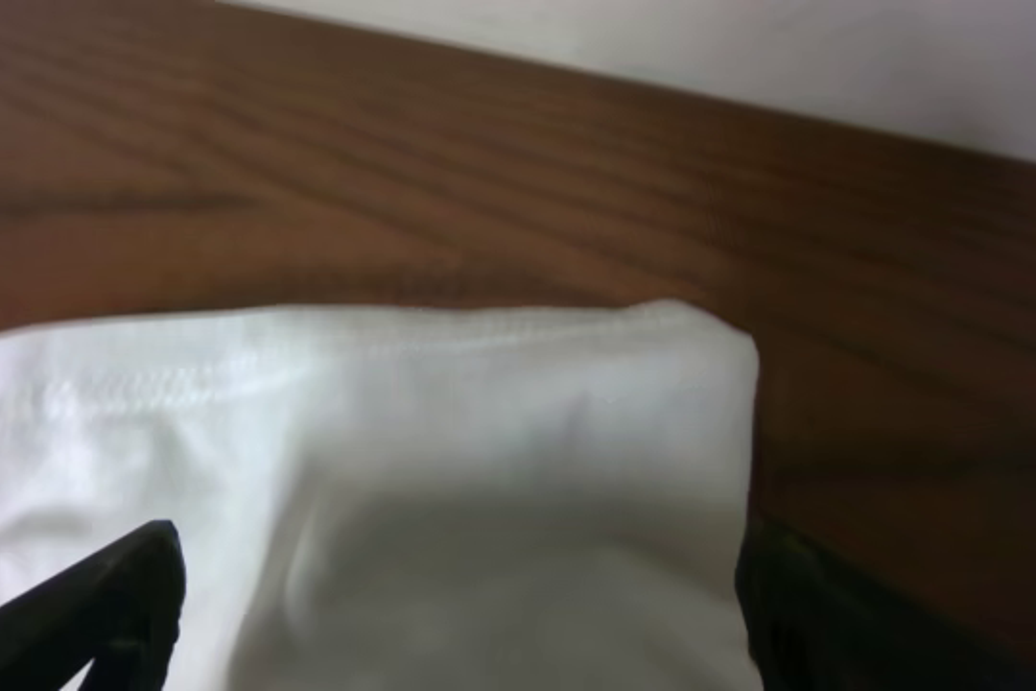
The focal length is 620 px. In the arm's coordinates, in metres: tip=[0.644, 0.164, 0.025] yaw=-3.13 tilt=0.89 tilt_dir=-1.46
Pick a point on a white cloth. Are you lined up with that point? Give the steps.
White cloth: at (446, 480)
Spot straight below the gripper: (472, 588)
Gap right in the image ≈ -0.005 m
Gap up in the image ≈ 0.021 m
Image right, in the arm's axes = (cos(yaw), sin(yaw)) = (cos(-3.13), sin(-3.13)) = (-1.000, -0.012)
Image up, in the arm's axes = (-sin(yaw), cos(yaw)) = (0.012, -1.000)
Move = gap right × image right + gap up × image up = -0.005 × (-1.000, -0.012) + 0.021 × (0.012, -1.000) = (0.005, -0.021) m
Target = tip + move = (0.644, 0.164) + (0.005, -0.021) = (0.649, 0.143) m
Distance to move = √(0.005² + (-0.021)²) = 0.022 m
Lined up (within 0.02 m)? 0.022 ≥ 0.02, so no
